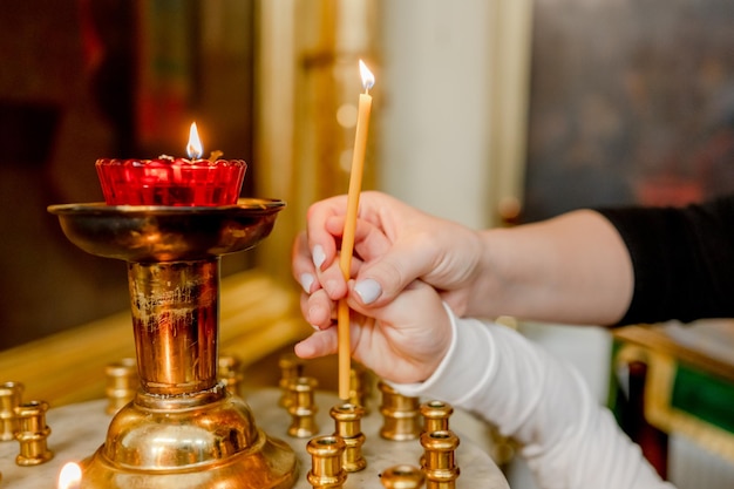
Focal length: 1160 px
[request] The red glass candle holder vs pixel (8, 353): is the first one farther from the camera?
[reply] nope
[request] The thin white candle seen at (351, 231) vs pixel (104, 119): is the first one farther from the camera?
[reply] nope
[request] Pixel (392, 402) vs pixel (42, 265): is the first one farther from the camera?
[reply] nope
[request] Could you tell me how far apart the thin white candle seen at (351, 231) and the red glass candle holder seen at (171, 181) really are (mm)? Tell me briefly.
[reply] About 128 mm apart.
